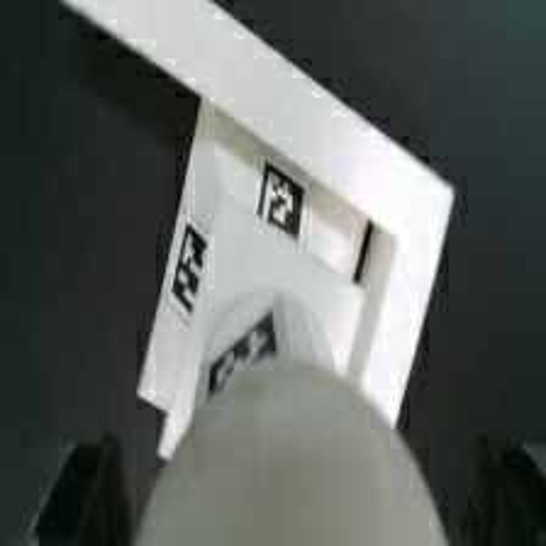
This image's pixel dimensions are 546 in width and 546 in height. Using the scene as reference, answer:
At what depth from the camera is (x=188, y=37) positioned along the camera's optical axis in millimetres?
149

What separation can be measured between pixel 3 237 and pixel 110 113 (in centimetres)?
5.9

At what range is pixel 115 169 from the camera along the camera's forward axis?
0.180 m

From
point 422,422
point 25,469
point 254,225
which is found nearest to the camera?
point 254,225

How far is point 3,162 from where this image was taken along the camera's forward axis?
174 millimetres

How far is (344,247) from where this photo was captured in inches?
7.21

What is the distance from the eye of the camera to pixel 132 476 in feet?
0.647

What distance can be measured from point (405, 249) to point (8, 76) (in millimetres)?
181

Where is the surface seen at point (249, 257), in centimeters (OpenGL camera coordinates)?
(-0.9, 0.2, -12.8)

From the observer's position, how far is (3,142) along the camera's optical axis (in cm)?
17.3

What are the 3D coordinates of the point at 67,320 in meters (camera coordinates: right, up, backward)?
(-0.100, -0.014, -0.185)

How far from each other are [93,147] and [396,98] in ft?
0.477

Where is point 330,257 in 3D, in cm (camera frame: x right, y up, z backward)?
(2.5, 0.3, -18.3)

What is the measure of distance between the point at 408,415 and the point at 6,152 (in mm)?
212

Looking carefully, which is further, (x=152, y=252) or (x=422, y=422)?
(x=422, y=422)

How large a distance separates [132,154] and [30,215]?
0.161 feet

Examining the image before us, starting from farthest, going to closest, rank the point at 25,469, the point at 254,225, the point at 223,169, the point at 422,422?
the point at 422,422 > the point at 25,469 > the point at 223,169 > the point at 254,225

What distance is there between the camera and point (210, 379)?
0.101 meters

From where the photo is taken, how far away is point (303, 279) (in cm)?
13.1

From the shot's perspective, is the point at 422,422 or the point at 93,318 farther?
the point at 422,422

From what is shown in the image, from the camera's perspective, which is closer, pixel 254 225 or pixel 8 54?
pixel 254 225

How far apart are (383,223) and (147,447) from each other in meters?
0.132

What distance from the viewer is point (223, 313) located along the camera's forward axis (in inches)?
5.05
